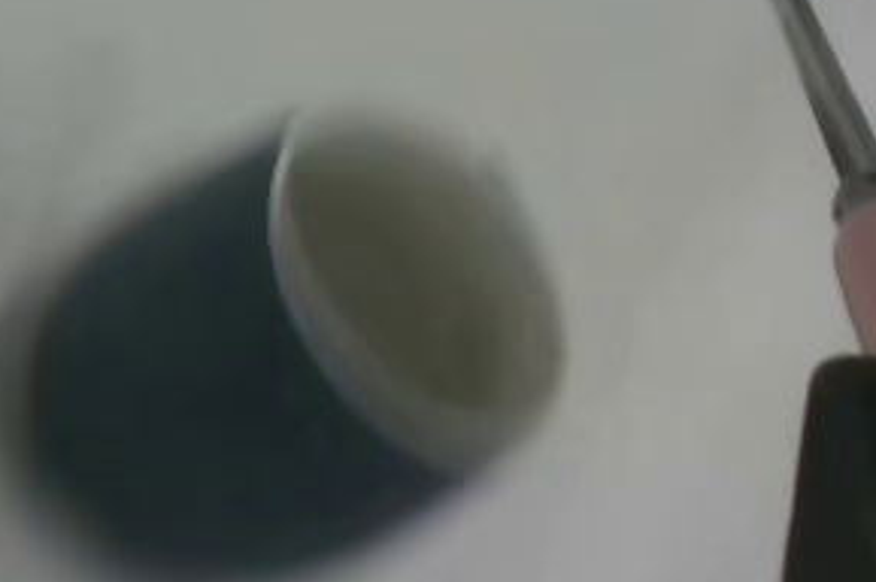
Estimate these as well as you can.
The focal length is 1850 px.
Q1. how long the grey cup seen at [301, 337] is? Use a full sentence.
A1. Along its longest axis, the grey cup seen at [301, 337] measures 4.4 in.

Q2. How wide should I open the fingers to get around the grey cup seen at [301, 337]? Use a full sentence.
A2. The breadth of the grey cup seen at [301, 337] is about 3.0 in.

Q3. Estimate the camera's range to the grey cup seen at [301, 337]. Use a full sentence.
A3. The depth at the grey cup seen at [301, 337] is 13.1 in.

